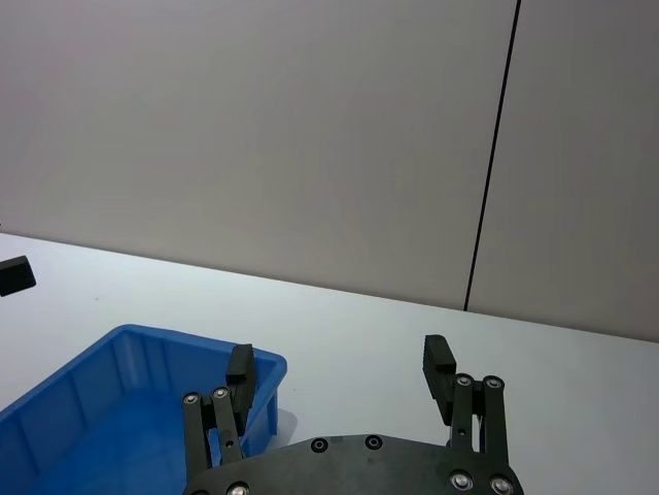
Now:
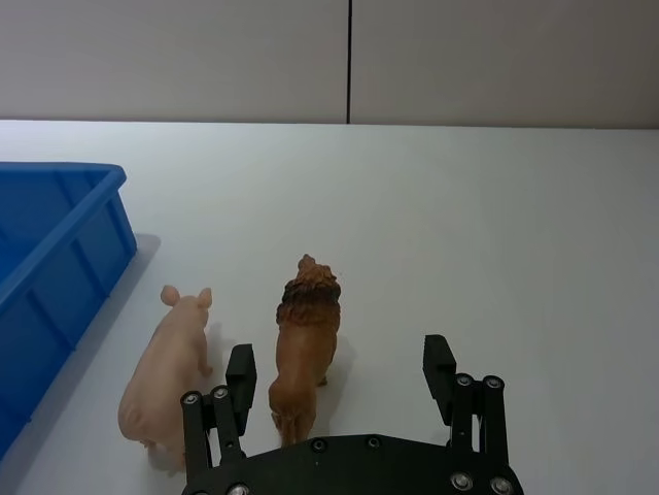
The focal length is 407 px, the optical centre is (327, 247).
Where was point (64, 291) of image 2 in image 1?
hidden
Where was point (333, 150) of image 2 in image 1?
[453, 339]
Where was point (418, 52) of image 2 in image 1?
[542, 258]
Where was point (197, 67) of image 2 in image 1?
[336, 245]
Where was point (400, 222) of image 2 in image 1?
[526, 441]
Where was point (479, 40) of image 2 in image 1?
[604, 256]
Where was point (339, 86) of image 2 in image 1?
[461, 276]
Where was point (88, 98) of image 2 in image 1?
[240, 256]
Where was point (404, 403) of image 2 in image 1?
out of view
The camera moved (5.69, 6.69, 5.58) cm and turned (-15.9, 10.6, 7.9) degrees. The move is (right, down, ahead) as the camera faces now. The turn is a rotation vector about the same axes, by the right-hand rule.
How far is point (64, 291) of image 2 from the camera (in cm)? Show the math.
Match in image 1: hidden, so can't triangulate
Estimated depth ≈ 24.7 cm
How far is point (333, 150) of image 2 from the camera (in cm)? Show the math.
Match in image 1: (453, 339)
Lens distortion: small
Without the rotation = (453, 339) rotated by (15.9, -10.6, -7.9) degrees = (376, 211)
Disparity in y = 211 - 150 = 61 px
Pixels from centre = 211 - 247 = -36 px
Depth = (focal length * move down - pixels from centre * move ahead) / disparity = (407 * 6.69 - (-36) * 5.58) / 61 = (2722.83 - (-200.88)) / 61 = 2923.71 / 61 = 47.9 cm
